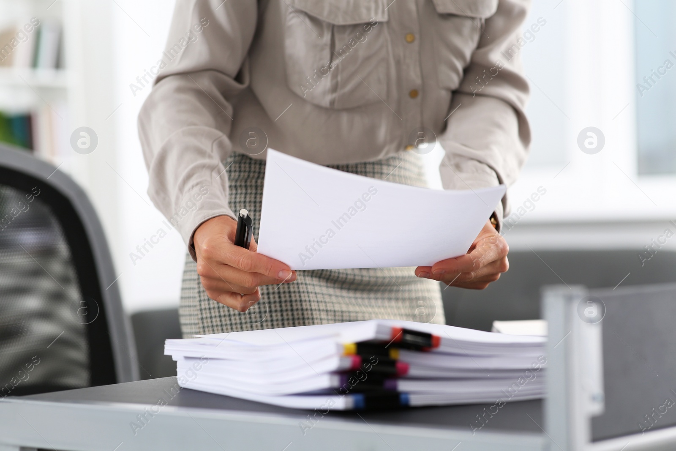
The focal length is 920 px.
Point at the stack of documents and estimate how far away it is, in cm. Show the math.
Location: (364, 366)
Edge pixels: (164, 352), (543, 366)
Size in pixels = √((543 − 164)² + (366 − 352)²) = 379 px
Real size ≈ 39.1 cm
Depth = focal length × real size ÷ size in pixels = 920 × 39.1 ÷ 379 = 94.9 cm
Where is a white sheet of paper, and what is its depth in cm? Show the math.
Location: (363, 217)
Edge pixels: (262, 211), (483, 226)
Size in pixels = √((483 − 262)² + (226 − 211)²) = 222 px
Real size ≈ 26.0 cm
Depth = focal length × real size ÷ size in pixels = 920 × 26.0 ÷ 222 = 107.7 cm
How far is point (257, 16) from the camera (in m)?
1.57
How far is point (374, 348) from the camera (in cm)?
91.3
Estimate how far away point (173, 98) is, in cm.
147.1
